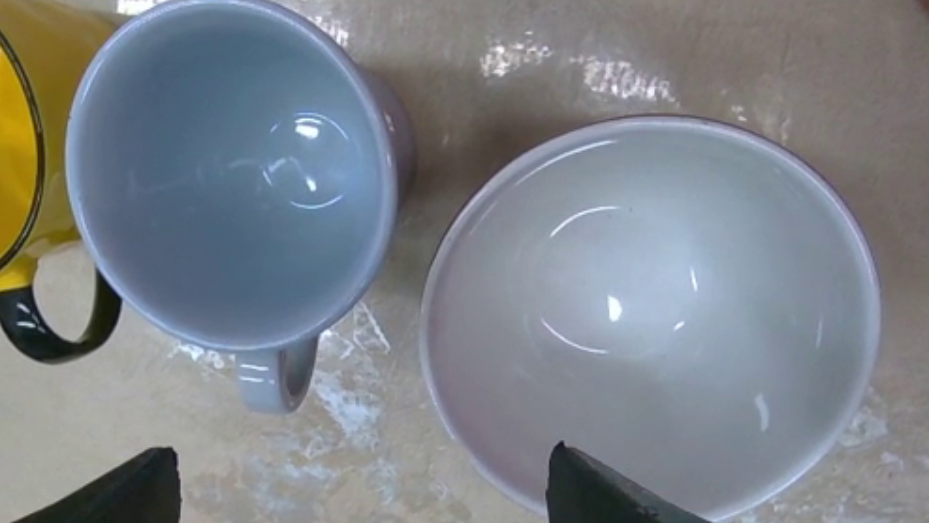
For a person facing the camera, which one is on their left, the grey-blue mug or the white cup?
The white cup
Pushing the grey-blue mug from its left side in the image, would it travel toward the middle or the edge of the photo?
The middle
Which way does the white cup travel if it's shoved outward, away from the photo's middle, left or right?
Right
